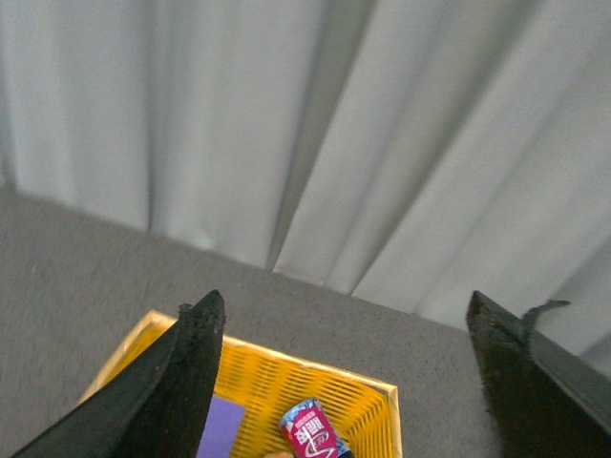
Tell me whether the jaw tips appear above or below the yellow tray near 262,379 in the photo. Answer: above
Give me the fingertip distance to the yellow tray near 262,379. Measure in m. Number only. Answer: 0.344
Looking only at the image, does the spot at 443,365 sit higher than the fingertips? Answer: no
